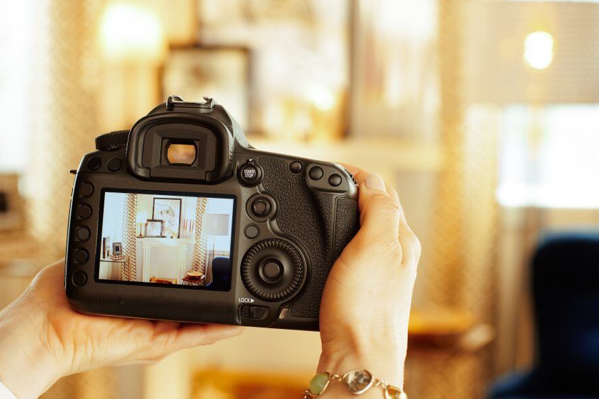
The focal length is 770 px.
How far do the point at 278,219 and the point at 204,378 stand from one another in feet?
6.32

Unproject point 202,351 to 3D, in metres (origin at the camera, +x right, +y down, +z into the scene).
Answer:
(-0.34, 0.53, 2.68)

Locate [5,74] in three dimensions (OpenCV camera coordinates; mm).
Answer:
(-1088, -462, 2823)

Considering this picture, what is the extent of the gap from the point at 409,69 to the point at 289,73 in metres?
0.44

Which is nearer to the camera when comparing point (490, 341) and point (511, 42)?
point (511, 42)

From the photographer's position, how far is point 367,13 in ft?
9.23

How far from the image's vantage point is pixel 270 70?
2.84m

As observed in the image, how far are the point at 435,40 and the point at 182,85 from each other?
0.93 metres

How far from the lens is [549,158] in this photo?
2.84 metres

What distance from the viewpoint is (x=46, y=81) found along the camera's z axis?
2.68 metres

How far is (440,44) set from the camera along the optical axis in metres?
2.67

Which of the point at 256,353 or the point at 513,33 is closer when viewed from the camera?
the point at 513,33

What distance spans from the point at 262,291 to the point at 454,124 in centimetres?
197

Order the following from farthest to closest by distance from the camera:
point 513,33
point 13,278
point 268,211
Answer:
point 13,278
point 513,33
point 268,211

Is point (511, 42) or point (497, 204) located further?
point (497, 204)

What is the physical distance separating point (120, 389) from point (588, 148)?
6.46 ft

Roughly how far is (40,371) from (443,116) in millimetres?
2064

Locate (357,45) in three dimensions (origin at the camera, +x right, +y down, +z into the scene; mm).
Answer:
(212, -563, 2814)

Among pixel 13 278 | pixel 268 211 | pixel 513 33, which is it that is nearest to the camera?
pixel 268 211

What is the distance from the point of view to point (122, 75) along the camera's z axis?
2.76 metres

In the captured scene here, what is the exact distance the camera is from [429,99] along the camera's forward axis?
2.84m

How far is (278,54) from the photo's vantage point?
9.28 ft

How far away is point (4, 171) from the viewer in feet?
9.17
